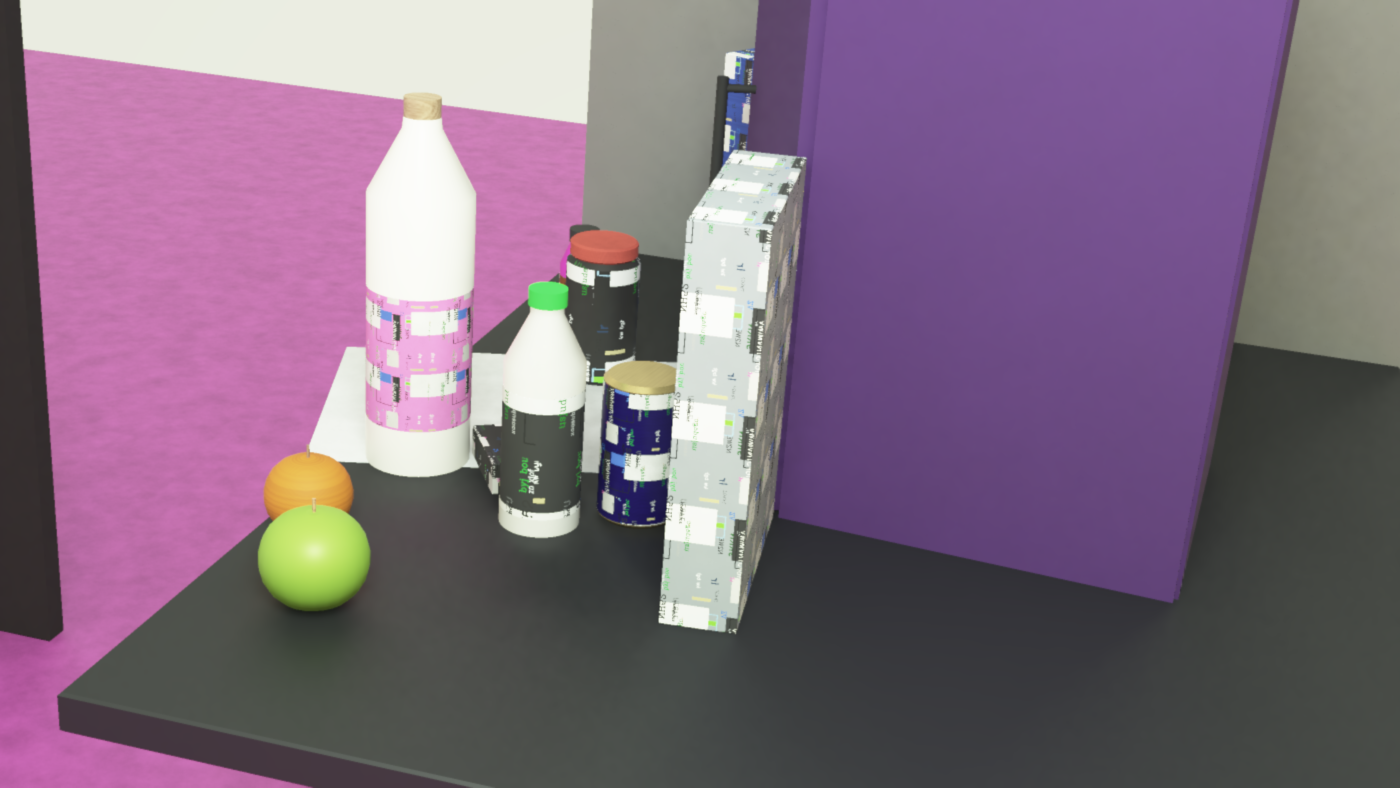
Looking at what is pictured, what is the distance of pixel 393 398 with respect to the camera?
146.9cm

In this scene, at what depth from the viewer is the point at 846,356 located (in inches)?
55.18

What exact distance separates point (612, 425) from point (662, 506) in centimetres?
7.9

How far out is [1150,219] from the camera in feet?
4.220

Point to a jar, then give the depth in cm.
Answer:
(603, 298), 167.3 cm

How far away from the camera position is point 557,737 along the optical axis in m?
1.143

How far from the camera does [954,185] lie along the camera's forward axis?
4.354 ft

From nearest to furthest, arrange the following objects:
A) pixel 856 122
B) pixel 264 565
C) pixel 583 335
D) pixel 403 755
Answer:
pixel 403 755 → pixel 264 565 → pixel 856 122 → pixel 583 335

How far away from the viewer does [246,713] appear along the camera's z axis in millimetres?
1144

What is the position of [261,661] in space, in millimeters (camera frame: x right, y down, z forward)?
(-295, 180, 1204)

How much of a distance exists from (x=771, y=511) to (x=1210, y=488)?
0.419 meters

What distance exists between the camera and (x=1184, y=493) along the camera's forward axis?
1345 mm

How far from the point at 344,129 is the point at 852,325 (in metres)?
4.873

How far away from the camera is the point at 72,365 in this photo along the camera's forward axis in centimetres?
390.2

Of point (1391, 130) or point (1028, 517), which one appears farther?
point (1391, 130)

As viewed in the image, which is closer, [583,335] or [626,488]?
[626,488]

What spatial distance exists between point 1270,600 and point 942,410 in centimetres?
29.6

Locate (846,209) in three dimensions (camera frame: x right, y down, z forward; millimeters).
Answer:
(111, -140, 1362)
